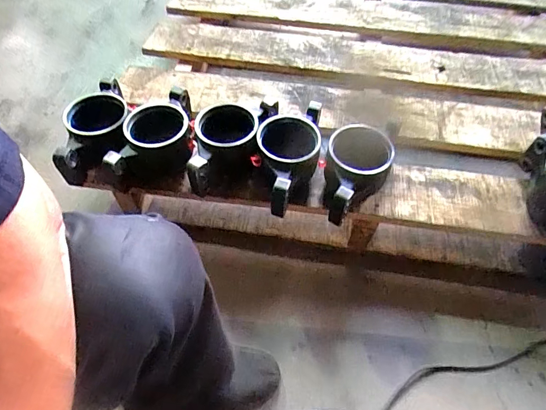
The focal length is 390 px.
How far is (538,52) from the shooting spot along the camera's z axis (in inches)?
45.59

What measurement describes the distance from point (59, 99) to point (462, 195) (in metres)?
1.033

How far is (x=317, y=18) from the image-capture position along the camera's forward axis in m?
1.252

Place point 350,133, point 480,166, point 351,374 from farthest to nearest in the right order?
1. point 480,166
2. point 350,133
3. point 351,374

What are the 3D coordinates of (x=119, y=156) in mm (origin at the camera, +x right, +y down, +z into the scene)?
(-264, -83, 675)

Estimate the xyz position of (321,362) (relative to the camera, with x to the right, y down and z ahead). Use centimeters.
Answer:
(8.7, 28.3, 70.0)

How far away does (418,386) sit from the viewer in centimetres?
67.1

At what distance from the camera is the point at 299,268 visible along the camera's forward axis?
80.1 centimetres

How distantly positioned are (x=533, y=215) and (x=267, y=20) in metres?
0.882

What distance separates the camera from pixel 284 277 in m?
0.788

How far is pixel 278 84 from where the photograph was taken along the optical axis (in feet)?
3.117

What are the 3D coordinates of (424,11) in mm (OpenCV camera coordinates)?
(513, -657, 1329)

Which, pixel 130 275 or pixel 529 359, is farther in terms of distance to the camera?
pixel 529 359

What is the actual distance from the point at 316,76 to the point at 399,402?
777mm

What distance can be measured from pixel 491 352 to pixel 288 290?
38.3 cm

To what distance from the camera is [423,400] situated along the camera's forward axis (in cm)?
65.8

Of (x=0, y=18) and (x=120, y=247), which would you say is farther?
(x=0, y=18)

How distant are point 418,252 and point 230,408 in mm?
484

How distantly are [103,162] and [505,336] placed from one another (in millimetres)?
790

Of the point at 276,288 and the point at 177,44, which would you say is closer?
the point at 276,288

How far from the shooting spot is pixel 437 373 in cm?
68.4

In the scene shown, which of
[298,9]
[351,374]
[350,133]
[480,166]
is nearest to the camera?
[351,374]

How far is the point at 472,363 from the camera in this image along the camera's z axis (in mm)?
696
